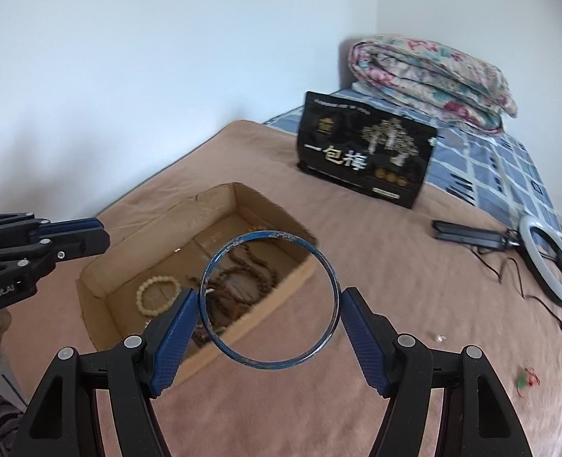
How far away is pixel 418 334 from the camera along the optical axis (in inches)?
9.86

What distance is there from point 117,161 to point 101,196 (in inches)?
3.02

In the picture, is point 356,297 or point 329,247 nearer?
point 356,297

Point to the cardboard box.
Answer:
[209,355]

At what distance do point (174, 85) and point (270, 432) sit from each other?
0.582 m

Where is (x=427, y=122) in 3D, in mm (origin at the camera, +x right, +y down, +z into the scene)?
(563, -398, 771)

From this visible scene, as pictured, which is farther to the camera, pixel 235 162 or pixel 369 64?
pixel 369 64

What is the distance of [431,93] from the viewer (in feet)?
2.496

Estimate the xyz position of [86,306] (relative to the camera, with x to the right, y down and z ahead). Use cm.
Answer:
(-21.7, 8.9, 20.8)

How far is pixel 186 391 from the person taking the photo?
0.208m

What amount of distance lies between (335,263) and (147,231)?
25.0 cm

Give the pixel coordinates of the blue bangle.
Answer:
(269,299)

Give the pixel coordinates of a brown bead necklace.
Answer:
(246, 276)

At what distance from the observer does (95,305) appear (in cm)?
23.2

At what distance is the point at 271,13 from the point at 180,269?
2.217 feet

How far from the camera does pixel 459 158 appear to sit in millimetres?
592

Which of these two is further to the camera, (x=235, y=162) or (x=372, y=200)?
(x=235, y=162)

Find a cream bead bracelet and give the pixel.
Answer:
(156, 295)

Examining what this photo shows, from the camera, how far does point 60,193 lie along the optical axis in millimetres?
317

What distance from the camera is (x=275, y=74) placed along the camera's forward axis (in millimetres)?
642

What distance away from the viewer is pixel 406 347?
7.0 centimetres

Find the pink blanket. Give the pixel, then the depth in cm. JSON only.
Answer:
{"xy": [356, 422], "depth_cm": 18.6}
